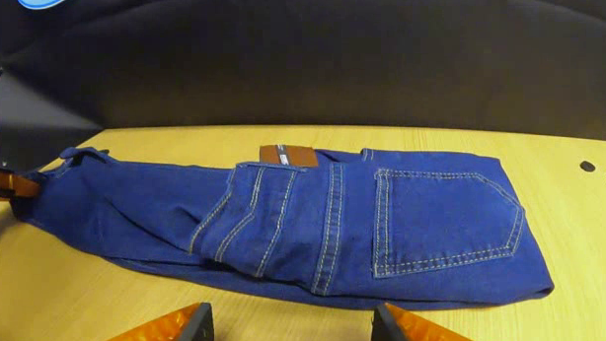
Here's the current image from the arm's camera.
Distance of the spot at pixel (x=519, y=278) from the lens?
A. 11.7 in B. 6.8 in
B. 6.8 in
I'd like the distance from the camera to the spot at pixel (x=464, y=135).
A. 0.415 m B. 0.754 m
A. 0.415 m
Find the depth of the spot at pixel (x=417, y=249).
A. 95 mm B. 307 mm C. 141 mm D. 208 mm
D. 208 mm
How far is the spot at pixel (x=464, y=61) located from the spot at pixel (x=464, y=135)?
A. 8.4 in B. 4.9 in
B. 4.9 in
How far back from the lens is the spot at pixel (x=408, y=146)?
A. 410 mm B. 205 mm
A. 410 mm
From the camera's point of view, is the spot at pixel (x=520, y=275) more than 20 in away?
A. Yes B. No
B. No
